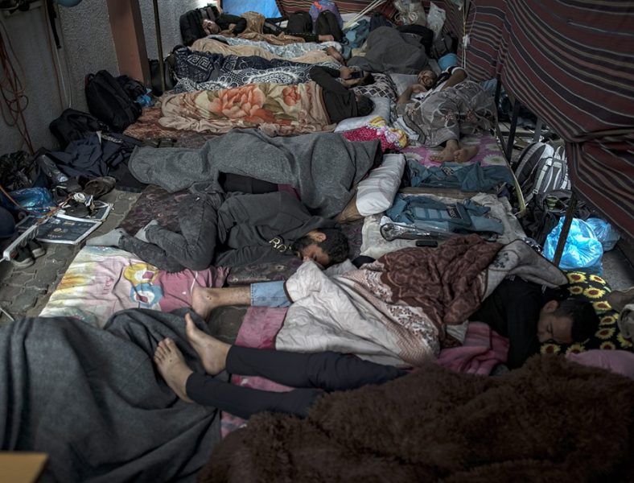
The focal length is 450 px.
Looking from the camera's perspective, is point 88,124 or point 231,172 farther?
point 88,124

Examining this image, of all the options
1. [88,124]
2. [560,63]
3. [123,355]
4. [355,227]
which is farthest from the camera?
[88,124]

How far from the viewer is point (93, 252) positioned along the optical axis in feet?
7.97

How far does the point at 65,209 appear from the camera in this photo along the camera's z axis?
2.95m

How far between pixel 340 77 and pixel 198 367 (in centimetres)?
404

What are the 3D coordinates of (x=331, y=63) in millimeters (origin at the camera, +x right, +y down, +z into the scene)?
(170, -2150, 5379)

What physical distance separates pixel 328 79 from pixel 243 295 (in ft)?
8.87

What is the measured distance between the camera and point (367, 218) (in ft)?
8.94

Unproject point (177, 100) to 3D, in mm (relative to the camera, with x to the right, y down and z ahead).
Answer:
(-1322, -1337, 4223)

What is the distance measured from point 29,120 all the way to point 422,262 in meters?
3.18

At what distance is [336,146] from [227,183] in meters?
0.75

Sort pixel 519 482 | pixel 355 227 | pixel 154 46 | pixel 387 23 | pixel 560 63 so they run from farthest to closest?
1. pixel 387 23
2. pixel 154 46
3. pixel 355 227
4. pixel 560 63
5. pixel 519 482

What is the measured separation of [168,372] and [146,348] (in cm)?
16

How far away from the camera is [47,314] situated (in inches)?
79.4

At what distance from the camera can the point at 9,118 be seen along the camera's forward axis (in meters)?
3.20

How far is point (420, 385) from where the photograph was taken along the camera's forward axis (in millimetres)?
1378

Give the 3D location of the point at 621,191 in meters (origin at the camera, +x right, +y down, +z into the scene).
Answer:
(1.09, -0.18, 1.59)

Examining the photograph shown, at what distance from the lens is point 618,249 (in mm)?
3225

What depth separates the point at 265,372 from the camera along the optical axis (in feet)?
5.51

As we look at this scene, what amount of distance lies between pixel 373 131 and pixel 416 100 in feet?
3.22

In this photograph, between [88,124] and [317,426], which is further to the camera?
[88,124]

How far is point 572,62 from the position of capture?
210 cm

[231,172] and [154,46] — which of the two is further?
[154,46]
